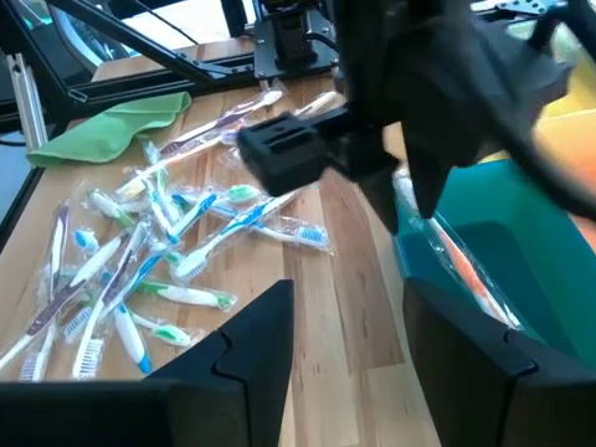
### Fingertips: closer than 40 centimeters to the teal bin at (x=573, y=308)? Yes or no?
Yes

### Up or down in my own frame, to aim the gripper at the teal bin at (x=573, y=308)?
Down

